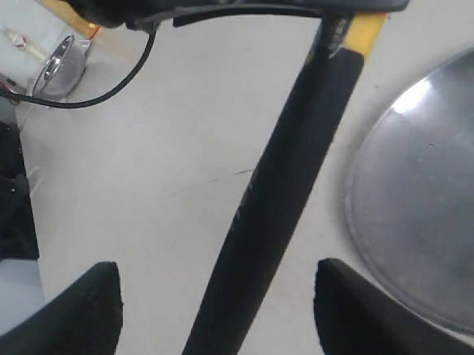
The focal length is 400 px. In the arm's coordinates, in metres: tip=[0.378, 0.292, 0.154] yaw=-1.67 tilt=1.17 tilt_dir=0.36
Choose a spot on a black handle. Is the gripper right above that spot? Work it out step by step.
Black handle: pixel (280, 219)
Spot straight below the gripper: (241, 297)
Gap right in the image ≈ 0.020 m
Gap up in the image ≈ 0.019 m
Image right, in the arm's axes = (cos(yaw), sin(yaw)) = (cos(-1.67), sin(-1.67)) = (-0.099, -0.995)
Image up, in the arm's axes = (-sin(yaw), cos(yaw)) = (0.995, -0.099)
Move = gap right * image right + gap up * image up = 0.020 * (-0.099, -0.995) + 0.019 * (0.995, -0.099) = (0.017, -0.022) m
New position = tip + move = (0.378, 0.292) + (0.017, -0.022) = (0.395, 0.270) m
Distance to move = sqrt(0.017^2 + (-0.022)^2) = 0.028 m
Lined up (within 0.02 m)? 0.028 >= 0.02, so no
